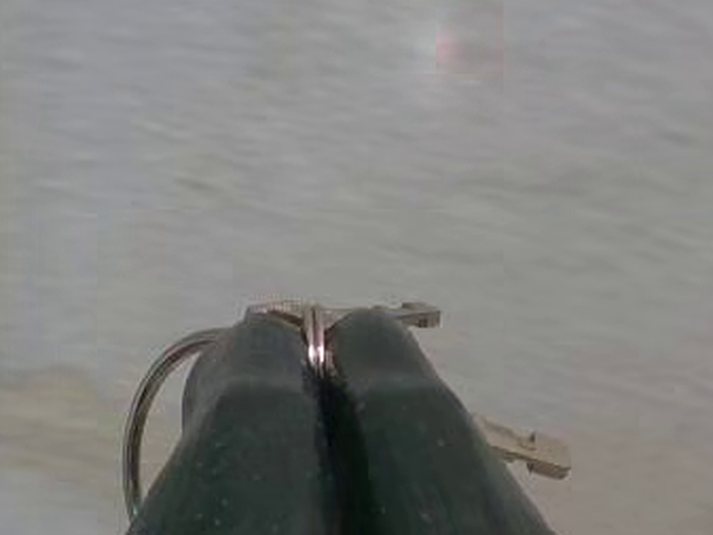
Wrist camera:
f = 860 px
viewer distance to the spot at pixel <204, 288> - 18 centimeters
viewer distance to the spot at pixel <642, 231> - 17 centimeters
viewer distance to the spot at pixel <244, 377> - 8 centimeters
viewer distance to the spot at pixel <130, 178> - 17 centimeters
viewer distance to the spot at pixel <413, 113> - 16 centimeters
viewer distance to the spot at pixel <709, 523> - 19 centimeters
